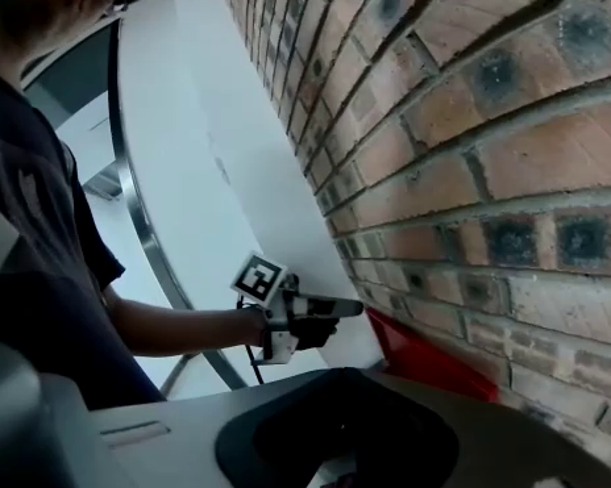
Along the camera's viewing axis, the point at (377, 226) is 12.1 inches out.
The estimated distance from the point at (203, 292) to the red fire extinguisher box at pixel (439, 358) is 27.6 inches.
The red fire extinguisher box at pixel (439, 358) is more remote from the camera than the point at (486, 201) by 4.9 inches.
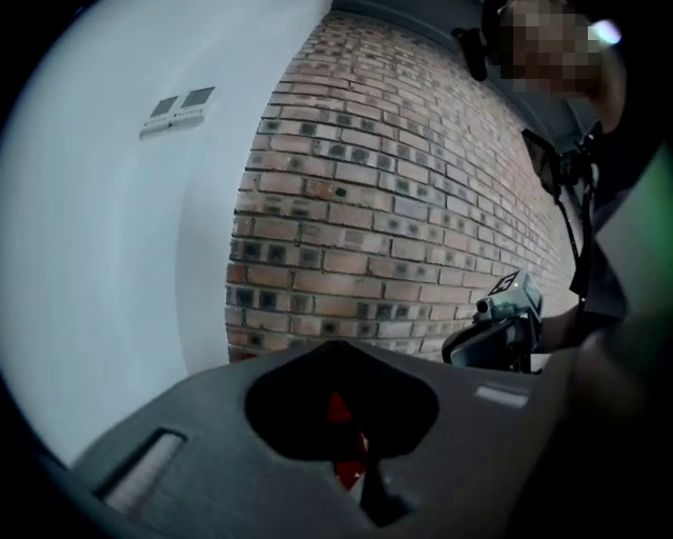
Along the camera's viewing axis, the point at (309, 127) is 14.4 inches out.
The estimated distance from the brick wall at pixel (421, 210) to the point at (268, 248) is 17.5 inches.
